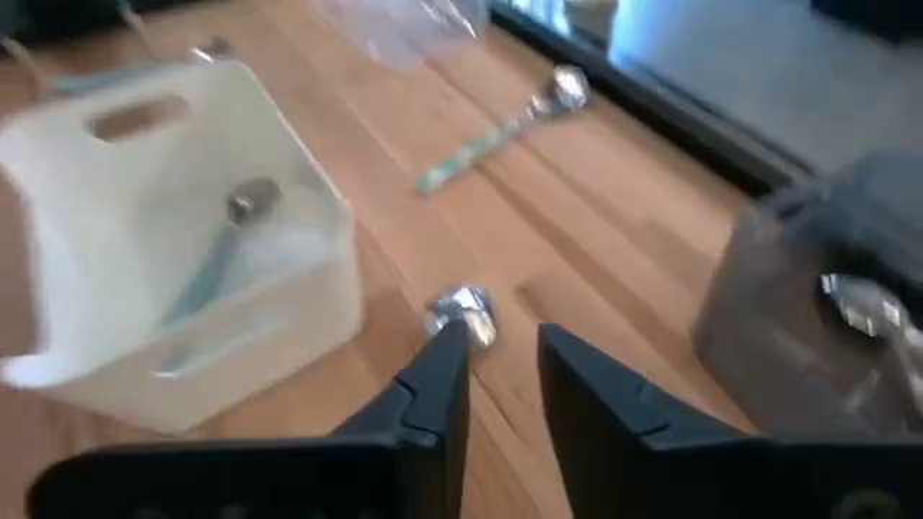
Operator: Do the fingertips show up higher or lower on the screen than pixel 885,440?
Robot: The fingertips are higher in the picture.
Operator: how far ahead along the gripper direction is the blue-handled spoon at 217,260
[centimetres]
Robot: Around 17 cm to go.
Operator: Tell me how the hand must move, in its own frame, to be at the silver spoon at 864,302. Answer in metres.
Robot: You'd move 0.21 m right, 0.06 m down and 0.14 m forward.
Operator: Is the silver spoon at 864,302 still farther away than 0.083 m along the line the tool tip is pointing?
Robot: yes
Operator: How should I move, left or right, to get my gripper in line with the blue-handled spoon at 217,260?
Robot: Pretty sure it's left.
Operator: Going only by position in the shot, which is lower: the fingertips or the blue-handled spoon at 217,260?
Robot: The fingertips are lower in the shot.
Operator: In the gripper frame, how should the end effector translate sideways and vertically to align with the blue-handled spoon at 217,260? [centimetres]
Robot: It's 17 cm left and 5 cm down.
